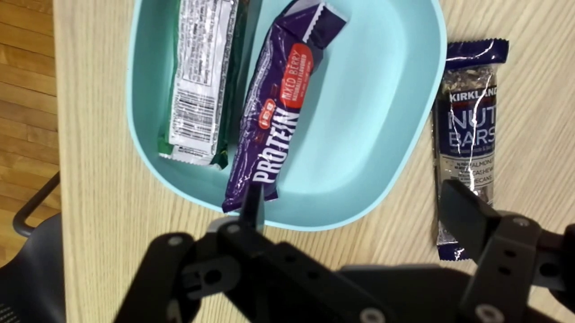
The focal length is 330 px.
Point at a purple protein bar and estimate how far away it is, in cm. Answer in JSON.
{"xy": [276, 120], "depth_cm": 20.0}
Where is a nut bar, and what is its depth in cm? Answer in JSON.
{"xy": [470, 120], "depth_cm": 21.3}
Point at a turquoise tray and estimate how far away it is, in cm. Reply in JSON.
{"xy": [359, 134], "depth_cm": 23.9}
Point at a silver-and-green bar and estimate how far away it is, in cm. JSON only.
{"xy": [197, 89], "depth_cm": 20.1}
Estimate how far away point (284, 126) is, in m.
0.20
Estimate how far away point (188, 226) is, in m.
0.28
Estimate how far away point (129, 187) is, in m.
0.27
